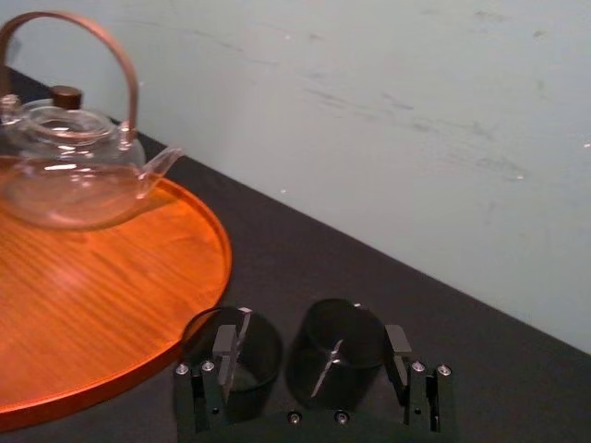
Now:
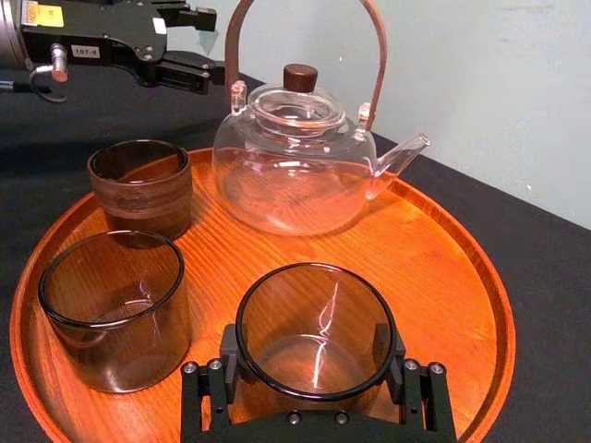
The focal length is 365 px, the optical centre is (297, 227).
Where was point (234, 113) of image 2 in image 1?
[6, 122]
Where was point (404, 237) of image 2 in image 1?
[171, 227]
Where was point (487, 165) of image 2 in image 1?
[254, 175]
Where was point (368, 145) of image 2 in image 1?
[135, 154]
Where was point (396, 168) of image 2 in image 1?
[160, 171]
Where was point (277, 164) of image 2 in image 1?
[46, 167]
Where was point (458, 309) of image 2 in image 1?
[198, 273]
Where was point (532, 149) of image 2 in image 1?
[279, 163]
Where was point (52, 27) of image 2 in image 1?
out of view
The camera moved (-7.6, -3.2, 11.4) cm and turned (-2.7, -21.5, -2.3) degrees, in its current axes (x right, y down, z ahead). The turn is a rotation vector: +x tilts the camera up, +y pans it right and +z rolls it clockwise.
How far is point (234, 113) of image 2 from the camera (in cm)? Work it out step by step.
In image 1: (6, 122)
Lens distortion: small
With the camera's turn undone = (6, 122) rotated by (2.7, 21.5, 2.3) degrees = (186, 117)
Parallax in x = 186 − 234 = -48 px
Pixels from centre = 186 − 297 = -111 px
Depth = (focal length × move right − pixels from centre × move ahead) / parallax = (365 × (-7.6) − (-111) × 11.4) / (-48) = (-2774 − (-1265.4)) / (-48) = -1508.6 / (-48) = 31.4 cm
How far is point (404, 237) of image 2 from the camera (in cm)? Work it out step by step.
In image 1: (171, 227)
Lens distortion: small
With the camera's turn undone = (171, 227) rotated by (2.7, 21.5, 2.3) degrees = (313, 208)
Parallax in x = 313 − 404 = -91 px
Pixels from centre = 313 − 297 = 16 px
Depth = (focal length × move right − pixels from centre × move ahead) / parallax = (365 × (-7.6) − 16 × 11.4) / (-91) = (-2774 − 182.4) / (-91) = -2956.4 / (-91) = 32.5 cm
